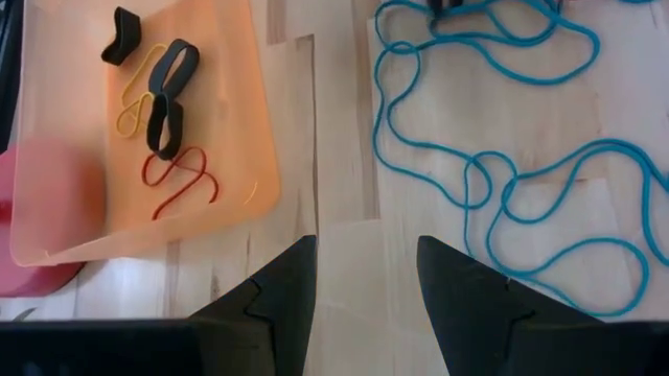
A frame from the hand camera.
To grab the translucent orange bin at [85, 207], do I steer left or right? Left
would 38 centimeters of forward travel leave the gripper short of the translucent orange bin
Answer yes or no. No
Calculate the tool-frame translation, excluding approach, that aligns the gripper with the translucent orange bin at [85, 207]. Left by 22.6 centimeters and down by 5.5 centimeters
